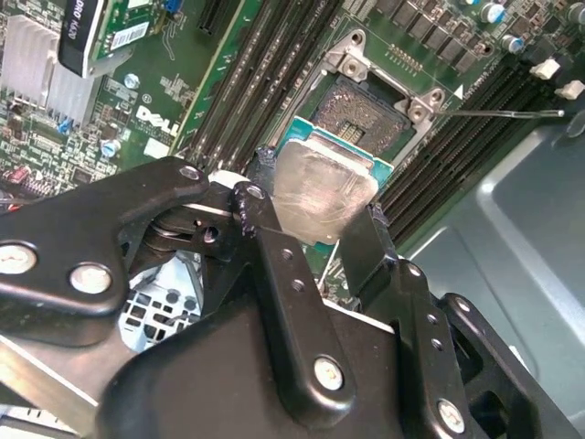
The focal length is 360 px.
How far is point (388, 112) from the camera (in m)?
0.205
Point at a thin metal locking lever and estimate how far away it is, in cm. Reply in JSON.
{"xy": [507, 113], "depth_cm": 20.4}
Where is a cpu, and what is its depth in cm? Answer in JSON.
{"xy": [321, 188], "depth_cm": 14.3}
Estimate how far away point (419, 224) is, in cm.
25.2
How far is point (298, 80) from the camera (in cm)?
19.8
